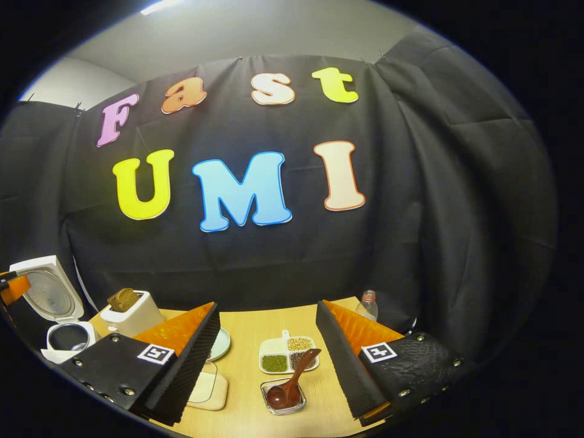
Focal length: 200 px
So is pixel x=401, y=98 further from the camera than 54 centimetres, would you say?
1) Yes 2) No
1
Could you estimate how far pixel x=288, y=143 is from the camera?
1) 16.7 centimetres 2) 33.7 centimetres 3) 136.1 centimetres 4) 67.7 centimetres
4
From the viewpoint of this shot, is pixel x=359, y=160 under 100 centimetres away?
1) Yes 2) No
1
I'd like the distance from the camera to pixel x=275, y=259.
1) 32.5 centimetres 2) 142.5 centimetres 3) 68.1 centimetres 4) 15.5 centimetres
3
what depth is pixel x=215, y=258 at
1) 65.3 centimetres 2) 186.8 centimetres 3) 38.6 centimetres 4) 110.4 centimetres
1
